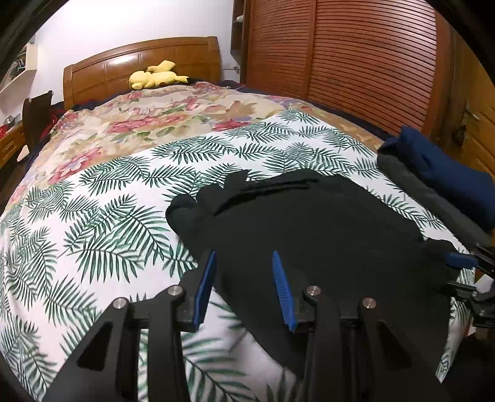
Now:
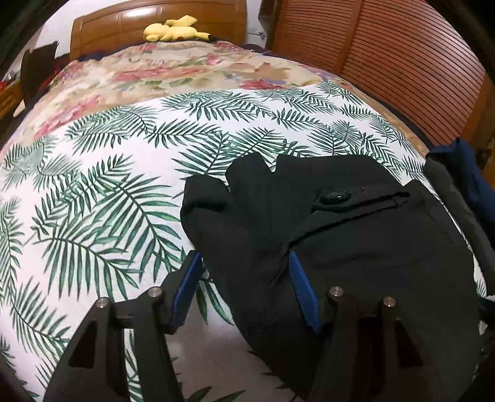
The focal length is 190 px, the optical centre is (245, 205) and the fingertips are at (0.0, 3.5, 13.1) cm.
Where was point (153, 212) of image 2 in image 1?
[152, 227]
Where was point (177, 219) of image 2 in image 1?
[167, 230]
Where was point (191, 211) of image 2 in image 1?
[170, 213]
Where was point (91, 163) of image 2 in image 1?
[106, 201]
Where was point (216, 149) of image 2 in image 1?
[191, 184]
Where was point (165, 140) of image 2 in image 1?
[157, 182]
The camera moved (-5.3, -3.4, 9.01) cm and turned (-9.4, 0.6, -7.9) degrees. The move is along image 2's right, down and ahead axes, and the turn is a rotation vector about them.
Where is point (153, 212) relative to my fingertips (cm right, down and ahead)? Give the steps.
In image 1: (152, 227)
Lens distortion: small
With the camera's turn undone = (152, 227) rotated by (9.4, -0.6, 7.9) degrees = (150, 183)
Disparity in y = 183 - 212 = -29 px
Pixels from centre = 183 - 205 = -22 px
Depth = (focal length * move down - pixels from centre * move ahead) / disparity = (190 * (-3.4) - (-22) * 9.01) / (-29) = (-646 - (-198.22)) / (-29) = -447.78 / (-29) = 15.4 cm
Right of the camera ≈ -8.1 cm
Down from the camera ≈ 0.6 cm
Offset = (right, down, depth) - fingertips = (-8.1, 0.6, 15.4) - (0.0, 3.5, 13.1) = (-8.1, -2.9, 2.3) cm
If I closed now, would that point be between the fingertips? no
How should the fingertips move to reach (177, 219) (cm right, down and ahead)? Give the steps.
In image 1: (167, 230)
Lens distortion: small
With the camera's turn undone = (167, 230) rotated by (9.4, -0.6, 7.9) degrees = (164, 188)
Disparity in y = 188 - 219 = -31 px
Pixels from centre = 188 - 205 = -17 px
Depth = (focal length * move down - pixels from centre * move ahead) / disparity = (190 * (-3.4) - (-17) * 9.01) / (-31) = (-646 - (-153.17)) / (-31) = -492.83 / (-31) = 15.9 cm
Right of the camera ≈ -6.0 cm
Down from the camera ≈ 1.2 cm
Offset = (right, down, depth) - fingertips = (-6.0, 1.2, 15.9) - (0.0, 3.5, 13.1) = (-6.0, -2.3, 2.8) cm
If I closed now, would that point be between the fingertips? no
